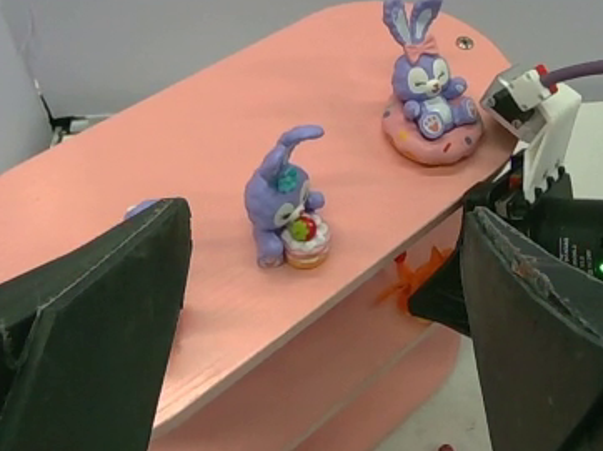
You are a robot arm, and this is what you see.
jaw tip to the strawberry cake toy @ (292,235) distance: 188 millimetres
